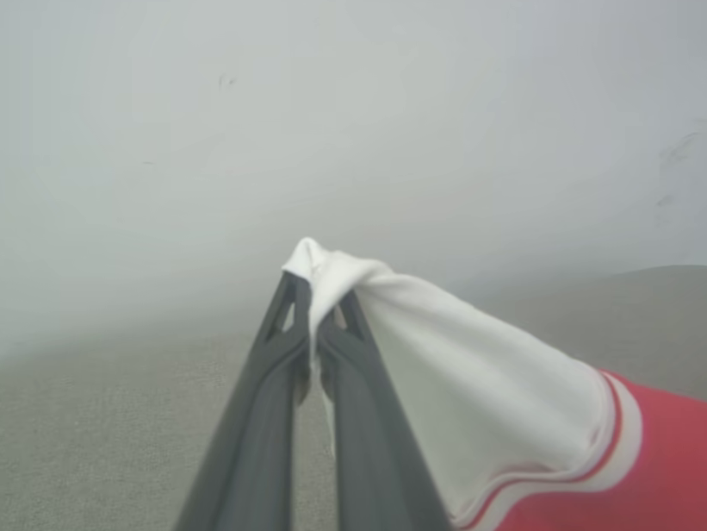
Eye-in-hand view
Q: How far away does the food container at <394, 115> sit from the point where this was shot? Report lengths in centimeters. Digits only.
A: Food container not found
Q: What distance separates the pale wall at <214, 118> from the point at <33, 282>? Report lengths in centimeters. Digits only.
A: 36.2
